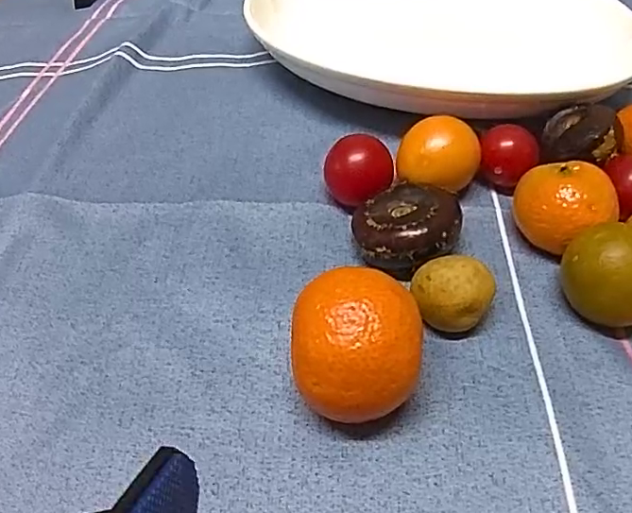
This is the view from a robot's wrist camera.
Q: Quick check: how far is the tablecloth near (x=65, y=257) from point (x=445, y=378), in millimeters? No need to be exact.
A: 165 mm
Q: what is distance of the tablecloth near (x=65, y=257) to the camera
Use millimeters. No need to be exact.
A: 236 mm
Q: depth from camera for point (x=452, y=77)
Use millimeters. No need to be exact.
A: 317 mm
